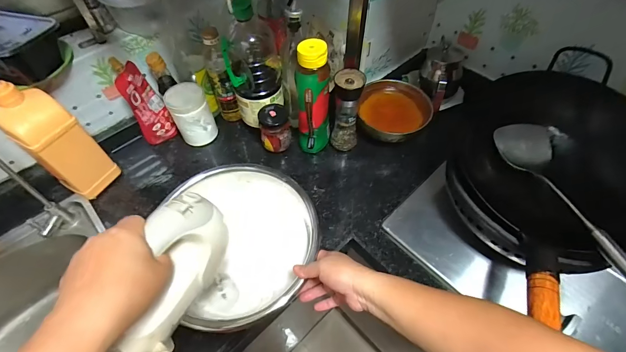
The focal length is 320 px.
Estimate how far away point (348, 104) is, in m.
0.646
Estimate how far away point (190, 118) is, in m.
0.682
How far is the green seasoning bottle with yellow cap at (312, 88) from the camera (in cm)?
64.4
